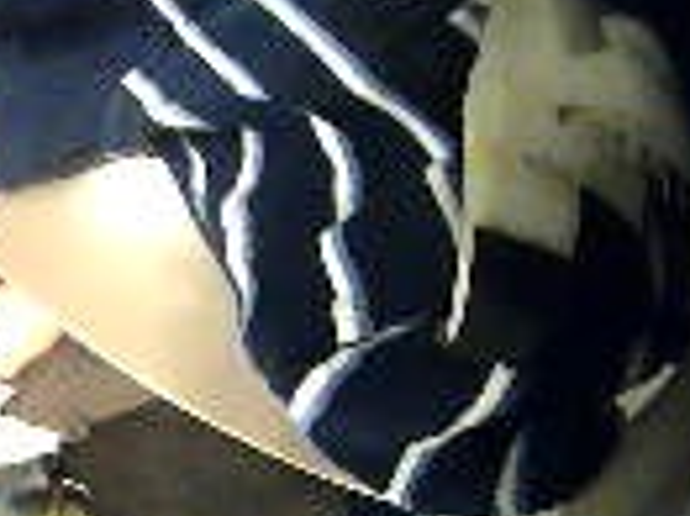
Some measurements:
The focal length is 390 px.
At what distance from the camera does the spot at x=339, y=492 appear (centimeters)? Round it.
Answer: It's 113 cm away.
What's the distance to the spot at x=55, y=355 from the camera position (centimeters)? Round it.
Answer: It's about 38 cm away.
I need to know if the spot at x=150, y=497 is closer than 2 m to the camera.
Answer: Yes
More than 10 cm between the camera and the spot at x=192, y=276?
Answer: Yes
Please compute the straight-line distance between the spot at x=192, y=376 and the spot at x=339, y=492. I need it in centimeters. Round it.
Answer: approx 112 cm
